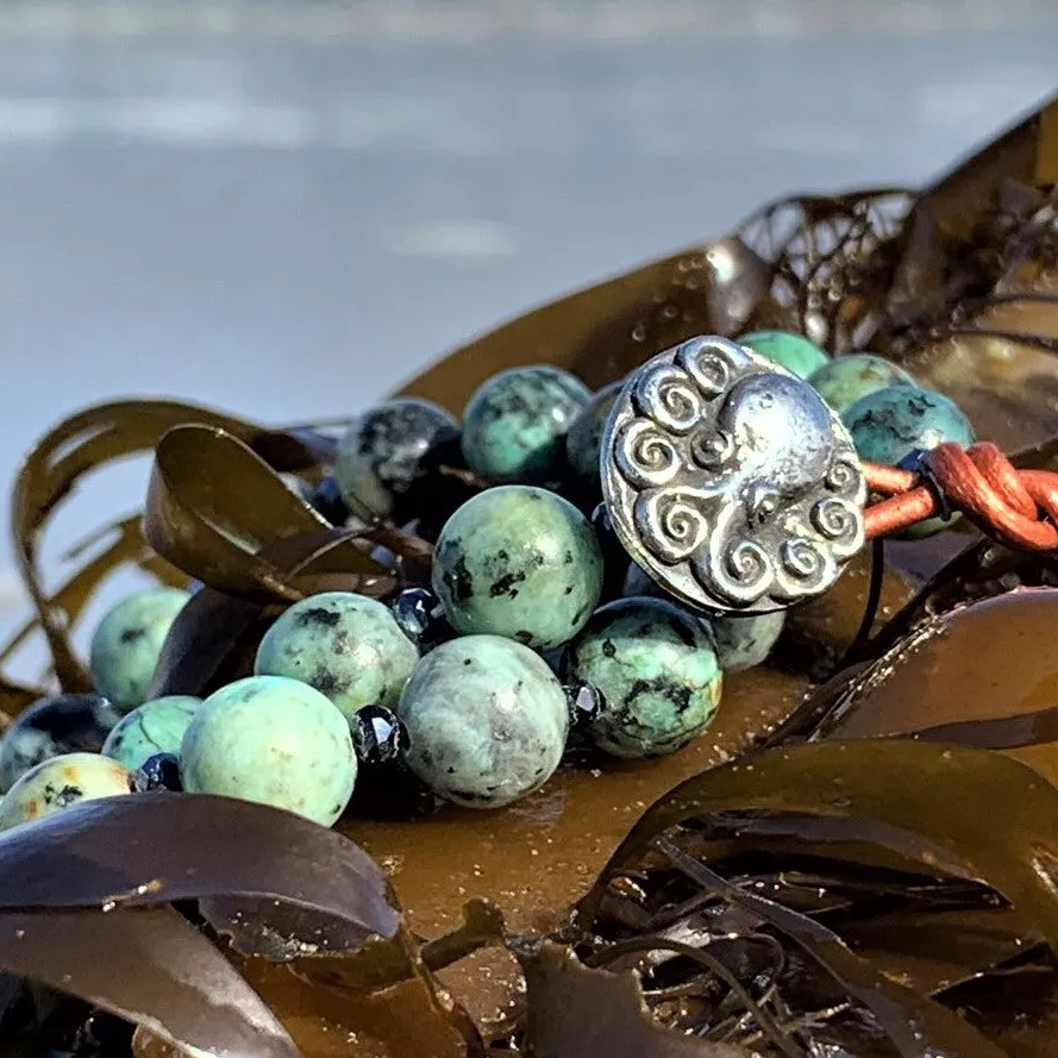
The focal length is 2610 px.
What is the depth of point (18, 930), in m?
0.13
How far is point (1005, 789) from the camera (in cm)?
13.4
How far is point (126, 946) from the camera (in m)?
0.13
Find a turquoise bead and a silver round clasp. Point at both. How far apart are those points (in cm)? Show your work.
Turquoise bead: at (273, 749), depth ≈ 14.7 cm
Silver round clasp: at (732, 479), depth ≈ 15.5 cm
Difference across the image ≈ 3.1 cm
Depth difference = 15.5 − 14.7 = 0.8 cm
Total distance = √(difference across the image² + depth difference²) = √(3.1² + 0.8²) = 3.2 cm
